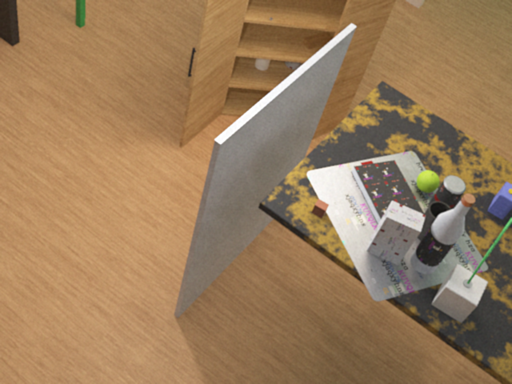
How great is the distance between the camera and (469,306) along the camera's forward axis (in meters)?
1.838

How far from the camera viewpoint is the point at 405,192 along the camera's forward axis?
6.909 ft

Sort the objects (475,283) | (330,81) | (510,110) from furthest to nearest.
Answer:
(510,110) → (330,81) → (475,283)

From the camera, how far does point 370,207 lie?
2.072m

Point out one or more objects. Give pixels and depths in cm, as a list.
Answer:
- bottle [441, 237]: 184.4 cm
- box [396, 233]: 188.1 cm

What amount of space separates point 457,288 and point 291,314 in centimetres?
110.0

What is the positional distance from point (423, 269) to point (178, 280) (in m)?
1.179

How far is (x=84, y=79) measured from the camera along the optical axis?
3395mm

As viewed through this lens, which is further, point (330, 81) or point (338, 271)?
point (338, 271)

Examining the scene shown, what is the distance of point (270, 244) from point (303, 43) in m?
0.940

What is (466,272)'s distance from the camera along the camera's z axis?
188.1 cm

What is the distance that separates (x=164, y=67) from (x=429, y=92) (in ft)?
4.653

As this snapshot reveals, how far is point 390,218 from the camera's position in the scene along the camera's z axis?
1.851 m

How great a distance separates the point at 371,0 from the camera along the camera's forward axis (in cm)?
282.3

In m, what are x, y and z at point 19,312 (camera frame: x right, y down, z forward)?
(-0.868, 0.442, 2.627)

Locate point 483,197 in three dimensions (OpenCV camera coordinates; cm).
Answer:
(69.9, 1.6, 219.5)

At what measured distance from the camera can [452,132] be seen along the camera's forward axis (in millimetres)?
2345

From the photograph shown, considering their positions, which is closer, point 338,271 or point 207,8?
point 207,8
